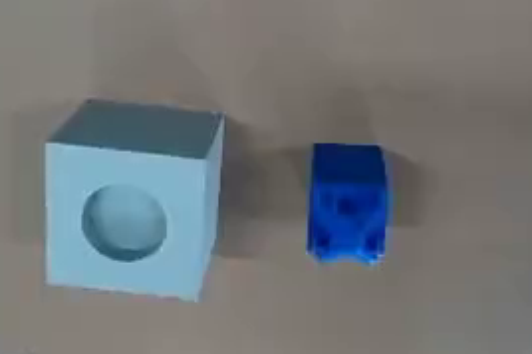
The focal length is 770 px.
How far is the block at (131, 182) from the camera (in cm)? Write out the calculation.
Real size ~ 11.4 cm
Endpoints: (123, 292), (138, 105)
Size in the image = sqrt((138 - 123)**2 + (292 - 105)**2) = 188 px
Distance from the camera = focal length * real size / size in the image = 770 * 11.4 / 188 = 46.7 cm
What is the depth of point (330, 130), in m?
0.502
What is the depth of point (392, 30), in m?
0.480
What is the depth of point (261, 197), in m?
0.519
